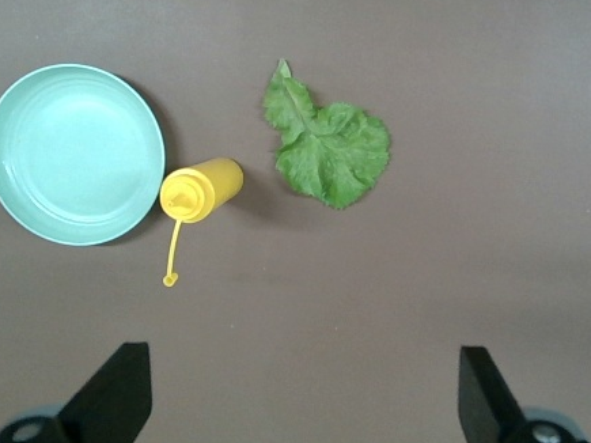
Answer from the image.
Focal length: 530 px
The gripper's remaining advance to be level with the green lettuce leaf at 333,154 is 41.6 cm.
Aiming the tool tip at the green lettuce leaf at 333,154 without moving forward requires 0.3 cm right and 2.5 cm up.
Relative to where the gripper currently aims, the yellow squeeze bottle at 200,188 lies 10.7 cm left and 0.9 cm up.
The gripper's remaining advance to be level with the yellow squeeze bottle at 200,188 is 28.1 cm.
